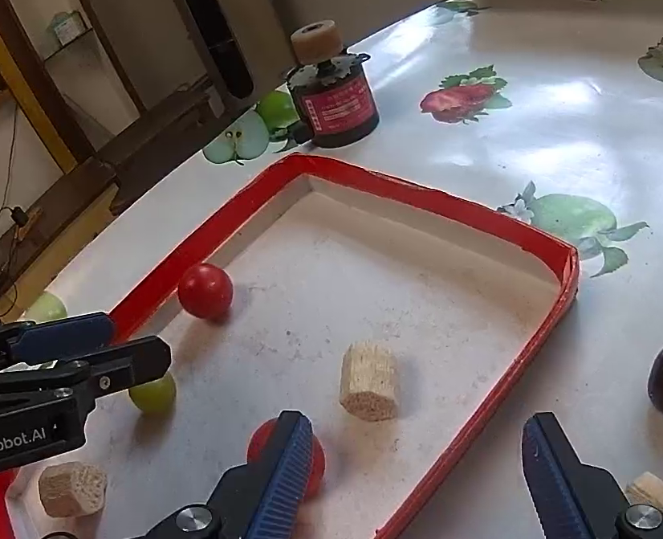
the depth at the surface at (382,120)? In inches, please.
About 14.9 inches

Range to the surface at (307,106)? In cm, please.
About 35.2 centimeters

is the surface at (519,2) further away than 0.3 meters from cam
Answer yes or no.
Yes

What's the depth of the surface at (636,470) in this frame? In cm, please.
About 14.6 centimeters

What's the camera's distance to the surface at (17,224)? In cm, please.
About 166.9 centimeters

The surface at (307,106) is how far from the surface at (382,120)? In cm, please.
About 6.4 centimeters

